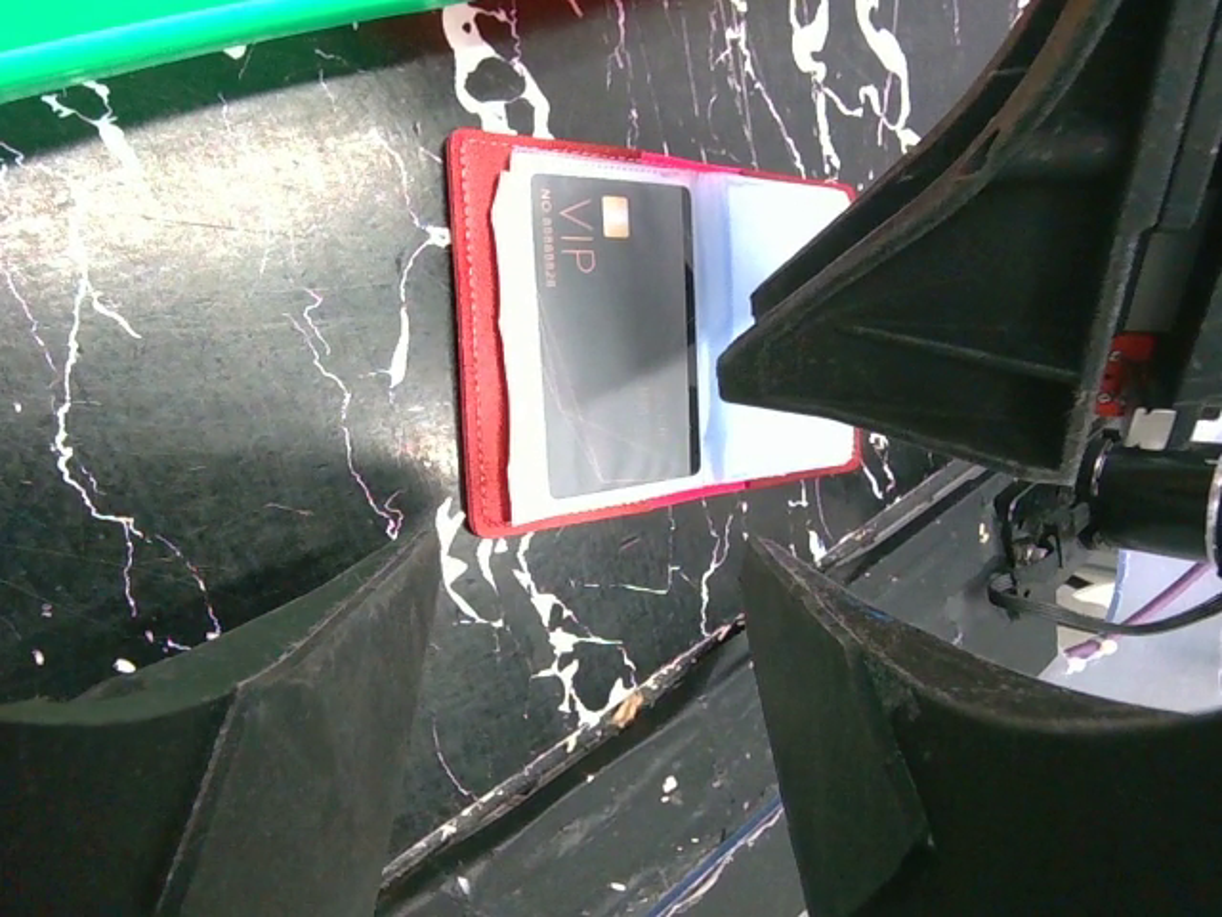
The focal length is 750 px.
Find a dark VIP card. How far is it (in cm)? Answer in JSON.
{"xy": [613, 239], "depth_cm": 20.6}
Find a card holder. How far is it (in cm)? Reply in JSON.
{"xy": [753, 218], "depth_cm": 23.7}
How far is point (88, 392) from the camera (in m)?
0.148
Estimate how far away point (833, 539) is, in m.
0.291
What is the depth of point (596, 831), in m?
0.241
